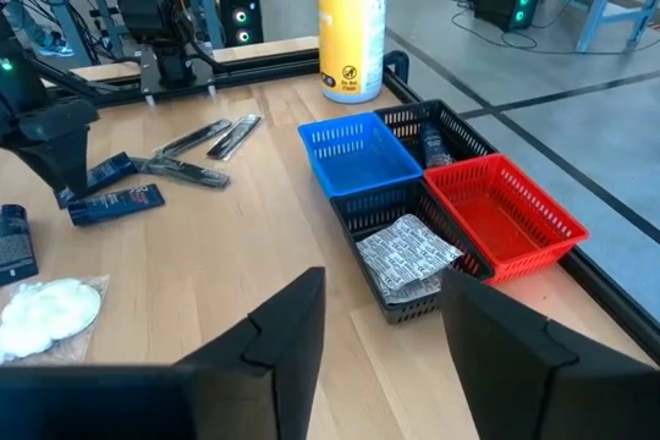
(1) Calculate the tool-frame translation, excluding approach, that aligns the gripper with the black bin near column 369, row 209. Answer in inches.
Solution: right 0.5 in; down 3.8 in
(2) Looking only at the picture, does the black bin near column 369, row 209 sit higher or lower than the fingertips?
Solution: higher
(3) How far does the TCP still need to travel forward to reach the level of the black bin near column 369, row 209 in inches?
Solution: ~13.4 in
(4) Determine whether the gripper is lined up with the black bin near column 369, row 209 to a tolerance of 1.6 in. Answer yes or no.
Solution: no
